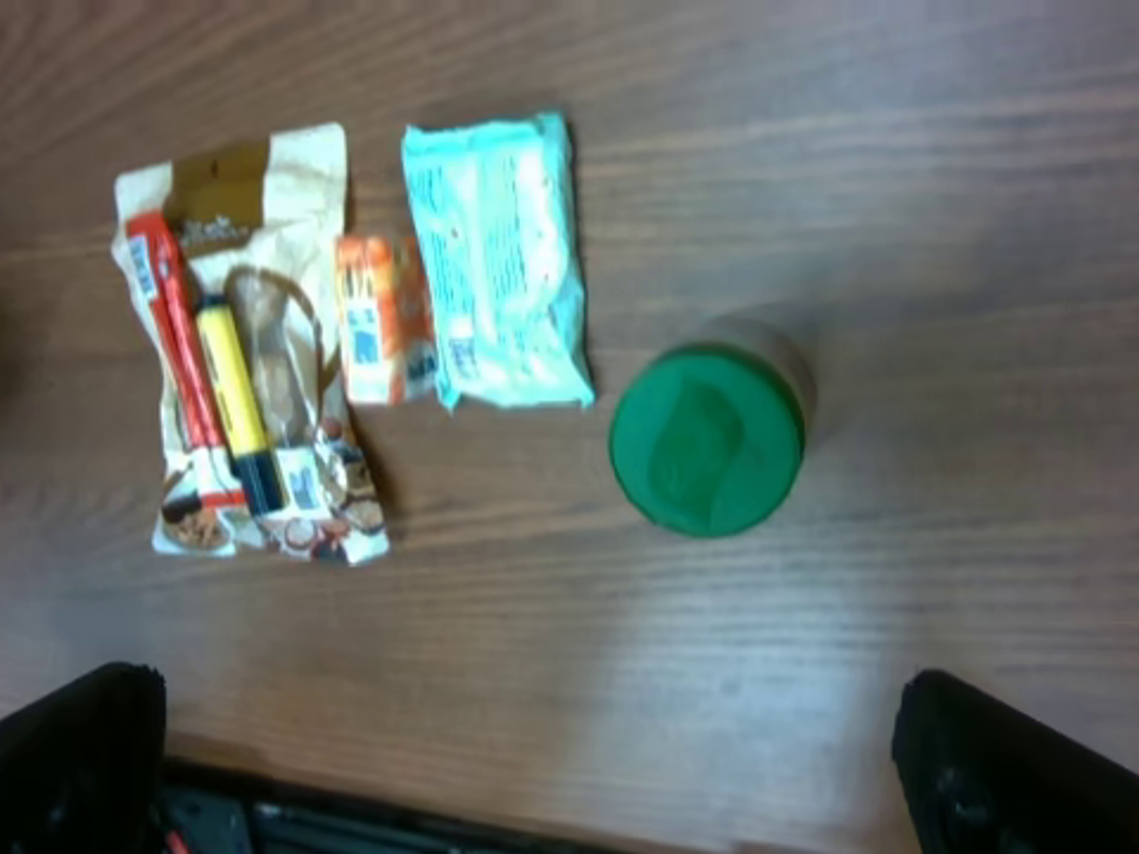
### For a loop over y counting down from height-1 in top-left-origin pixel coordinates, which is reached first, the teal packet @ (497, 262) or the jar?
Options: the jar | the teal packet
the jar

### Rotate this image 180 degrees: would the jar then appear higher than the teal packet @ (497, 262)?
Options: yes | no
yes

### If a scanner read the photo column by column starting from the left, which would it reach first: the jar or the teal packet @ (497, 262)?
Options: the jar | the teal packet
the teal packet

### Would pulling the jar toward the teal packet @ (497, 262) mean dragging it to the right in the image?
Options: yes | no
no

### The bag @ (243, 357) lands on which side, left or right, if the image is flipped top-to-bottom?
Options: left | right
left

